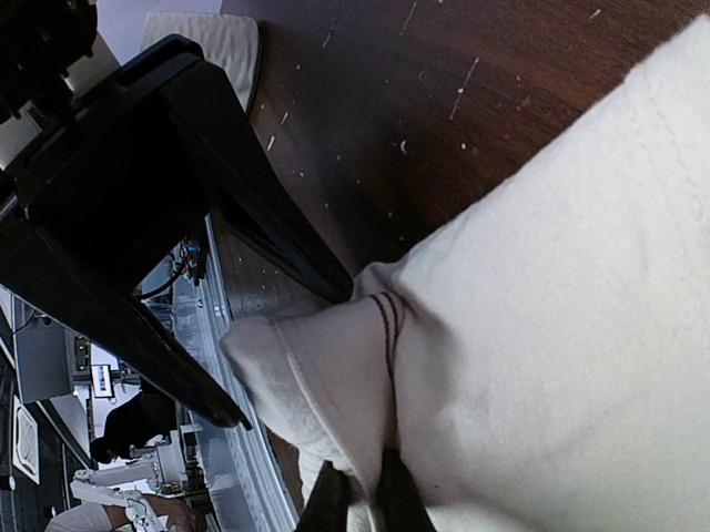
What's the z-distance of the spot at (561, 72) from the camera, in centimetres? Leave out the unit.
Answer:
6
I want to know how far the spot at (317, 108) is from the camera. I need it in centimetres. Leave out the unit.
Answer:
16
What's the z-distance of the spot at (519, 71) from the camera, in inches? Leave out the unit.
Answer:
3
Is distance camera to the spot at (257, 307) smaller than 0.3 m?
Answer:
Yep.
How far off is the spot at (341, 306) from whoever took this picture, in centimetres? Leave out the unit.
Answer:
10
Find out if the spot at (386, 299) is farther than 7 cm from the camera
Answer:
Yep.
